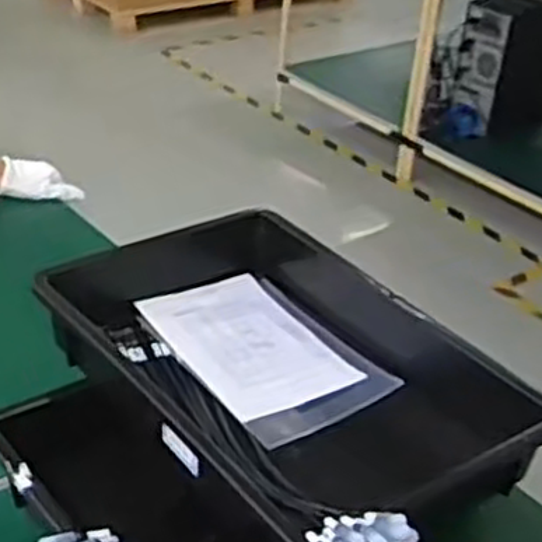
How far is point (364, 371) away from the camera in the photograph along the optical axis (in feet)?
3.07

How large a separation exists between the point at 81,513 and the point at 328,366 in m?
0.28

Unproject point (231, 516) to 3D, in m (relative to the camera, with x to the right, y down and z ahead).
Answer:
(-0.033, 0.206, 0.781)

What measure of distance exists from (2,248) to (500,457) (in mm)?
860

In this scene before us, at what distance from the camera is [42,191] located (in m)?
1.34

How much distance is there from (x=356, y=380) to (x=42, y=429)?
0.30 meters

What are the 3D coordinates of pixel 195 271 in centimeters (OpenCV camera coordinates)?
(-9.0, 0.2, 113.3)

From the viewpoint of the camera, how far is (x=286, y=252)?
1032 mm

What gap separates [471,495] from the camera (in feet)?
2.62

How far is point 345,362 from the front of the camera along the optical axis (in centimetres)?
94.1

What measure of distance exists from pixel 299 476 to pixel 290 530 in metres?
0.17

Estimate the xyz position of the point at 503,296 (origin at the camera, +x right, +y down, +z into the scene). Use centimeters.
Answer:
(68.1, 7.7, 279.6)

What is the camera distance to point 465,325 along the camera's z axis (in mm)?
2874

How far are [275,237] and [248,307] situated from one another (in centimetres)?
8.8

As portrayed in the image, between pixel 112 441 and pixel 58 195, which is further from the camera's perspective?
pixel 58 195

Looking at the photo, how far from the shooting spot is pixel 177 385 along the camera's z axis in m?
0.89

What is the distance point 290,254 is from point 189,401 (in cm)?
23.1

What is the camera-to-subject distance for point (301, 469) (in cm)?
82.9

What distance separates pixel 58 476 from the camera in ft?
2.81
